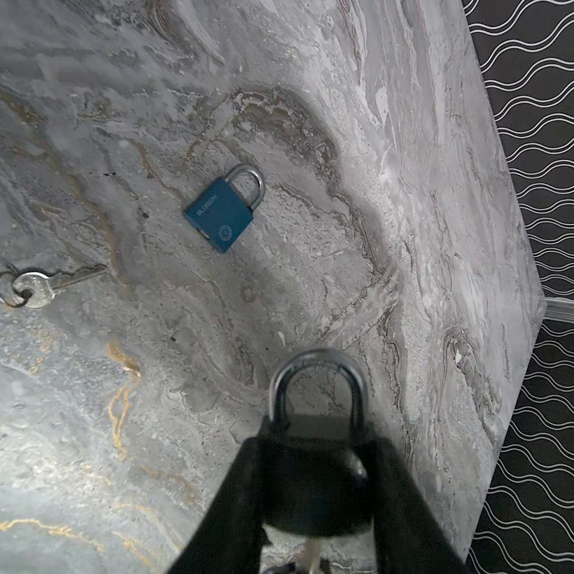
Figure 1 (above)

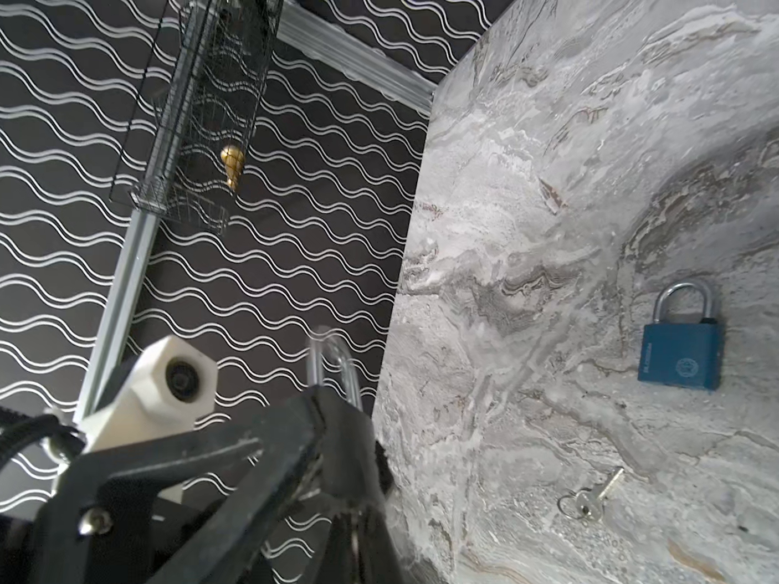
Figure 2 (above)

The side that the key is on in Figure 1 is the left.
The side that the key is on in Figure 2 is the right.
